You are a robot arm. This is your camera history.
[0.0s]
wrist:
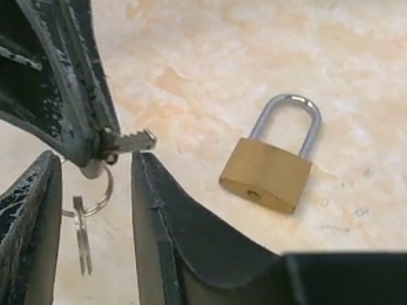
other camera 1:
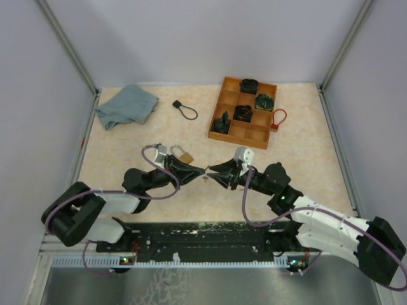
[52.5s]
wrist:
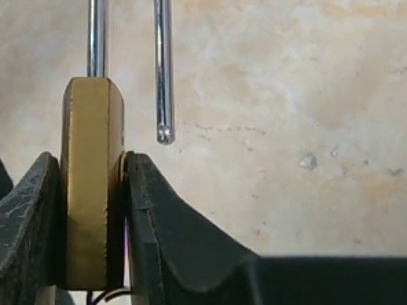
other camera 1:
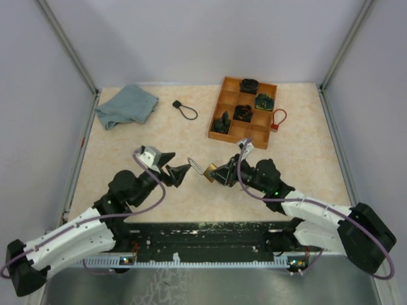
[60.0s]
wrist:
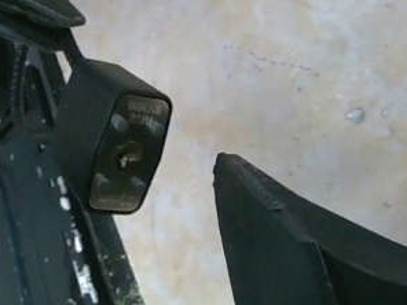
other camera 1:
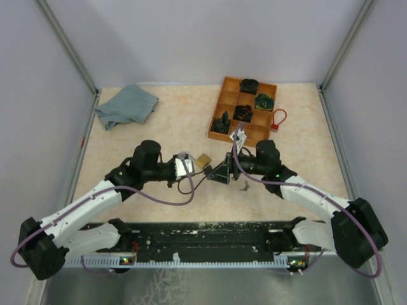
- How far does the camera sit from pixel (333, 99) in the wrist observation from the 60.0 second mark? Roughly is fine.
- approx. 12 inches
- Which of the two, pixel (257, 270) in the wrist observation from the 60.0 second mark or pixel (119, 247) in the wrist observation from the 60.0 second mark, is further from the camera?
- pixel (119, 247) in the wrist observation from the 60.0 second mark
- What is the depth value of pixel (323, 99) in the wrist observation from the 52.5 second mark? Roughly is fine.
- approx. 12 inches
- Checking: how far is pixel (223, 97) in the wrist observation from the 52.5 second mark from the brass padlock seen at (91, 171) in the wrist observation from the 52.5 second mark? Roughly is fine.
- approx. 9 inches
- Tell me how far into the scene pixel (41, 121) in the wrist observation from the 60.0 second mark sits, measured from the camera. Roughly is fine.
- approx. 17 inches
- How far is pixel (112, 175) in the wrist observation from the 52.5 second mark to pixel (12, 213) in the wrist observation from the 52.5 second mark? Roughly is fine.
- approx. 1 inch
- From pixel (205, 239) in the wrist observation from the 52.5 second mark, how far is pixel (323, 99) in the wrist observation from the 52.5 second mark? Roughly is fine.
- approx. 9 inches
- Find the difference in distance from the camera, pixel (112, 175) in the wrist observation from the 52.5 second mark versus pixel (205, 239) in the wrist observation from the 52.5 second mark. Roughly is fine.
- approx. 1 inch
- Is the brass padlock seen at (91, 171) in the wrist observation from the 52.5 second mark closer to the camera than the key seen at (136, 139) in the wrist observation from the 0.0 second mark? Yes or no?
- yes
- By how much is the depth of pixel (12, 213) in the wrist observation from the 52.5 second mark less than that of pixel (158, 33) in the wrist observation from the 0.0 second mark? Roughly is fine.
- 17 inches
